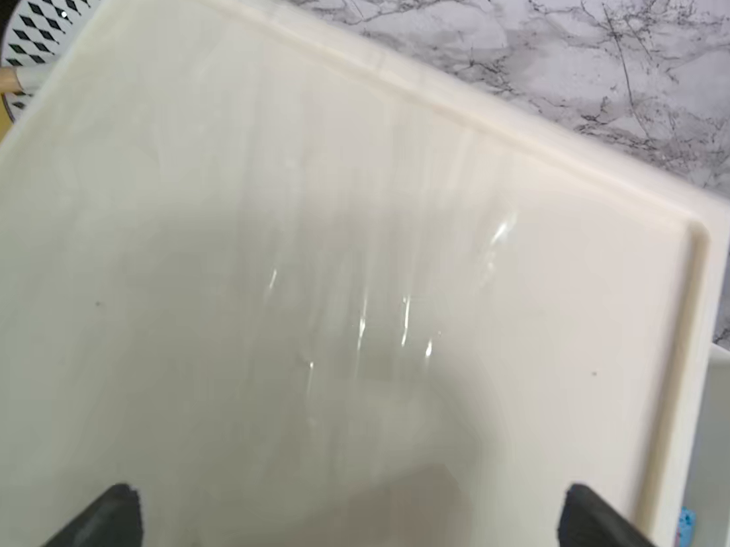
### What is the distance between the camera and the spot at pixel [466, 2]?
about 40.2 cm

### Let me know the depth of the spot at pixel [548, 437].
about 11.7 cm

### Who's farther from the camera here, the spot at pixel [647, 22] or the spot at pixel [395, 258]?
the spot at pixel [647, 22]

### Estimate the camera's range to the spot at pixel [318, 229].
about 12.0 cm

